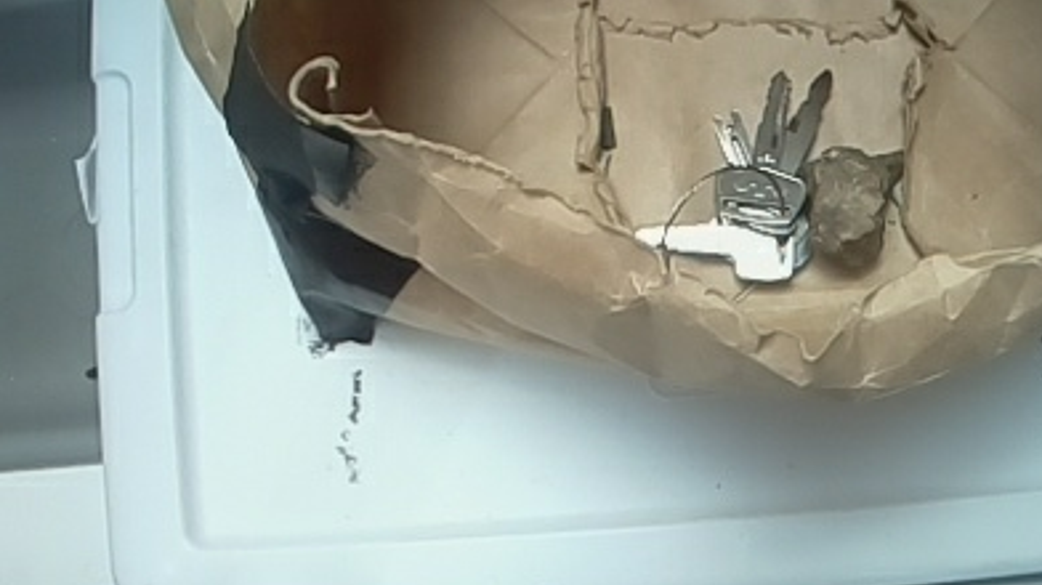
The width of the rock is 0.9 in.
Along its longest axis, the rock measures 1.5 in.
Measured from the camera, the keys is 11.0 in away.
